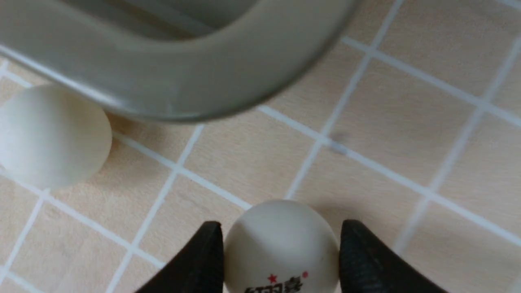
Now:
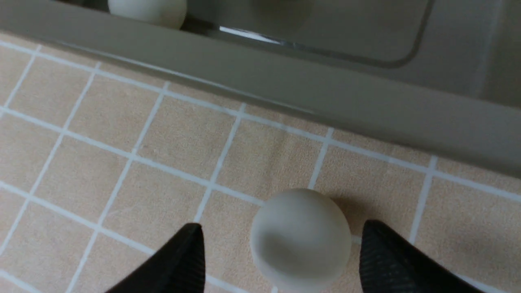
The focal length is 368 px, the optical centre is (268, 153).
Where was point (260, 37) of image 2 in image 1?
out of view
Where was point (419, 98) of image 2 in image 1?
moved
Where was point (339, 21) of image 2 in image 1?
out of view
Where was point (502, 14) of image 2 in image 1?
out of view
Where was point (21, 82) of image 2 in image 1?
out of view
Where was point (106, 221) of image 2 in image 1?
out of view
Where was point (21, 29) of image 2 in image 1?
out of view
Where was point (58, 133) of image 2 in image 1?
out of view
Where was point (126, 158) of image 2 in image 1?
out of view
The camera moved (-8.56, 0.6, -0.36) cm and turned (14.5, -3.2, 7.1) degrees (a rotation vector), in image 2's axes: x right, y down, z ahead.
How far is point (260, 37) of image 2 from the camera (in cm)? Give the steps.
Same point in image 1: out of view, so can't triangulate
Depth ≈ 20.0 cm
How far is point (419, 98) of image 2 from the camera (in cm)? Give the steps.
Same point in image 1: it moved, so can't triangulate
Depth ≈ 8.4 cm
